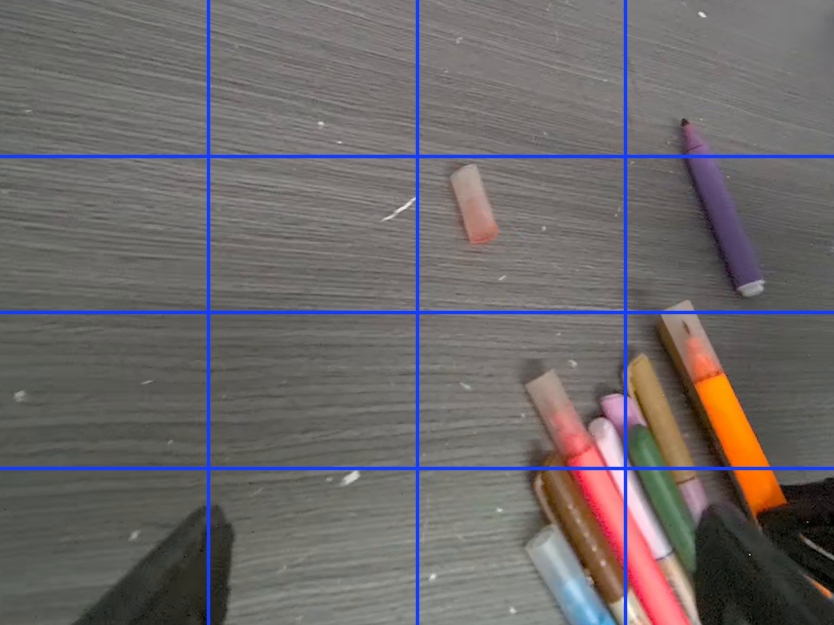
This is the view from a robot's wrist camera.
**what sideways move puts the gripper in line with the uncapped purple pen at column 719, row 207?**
From here, 17.6 cm to the right.

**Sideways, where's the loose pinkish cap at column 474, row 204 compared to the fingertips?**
Roughly 1.2 cm to the right.

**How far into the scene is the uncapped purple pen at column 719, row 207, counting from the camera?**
The camera is 35.4 cm from the uncapped purple pen at column 719, row 207.

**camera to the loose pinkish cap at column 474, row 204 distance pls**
I'd say 27.5 cm.

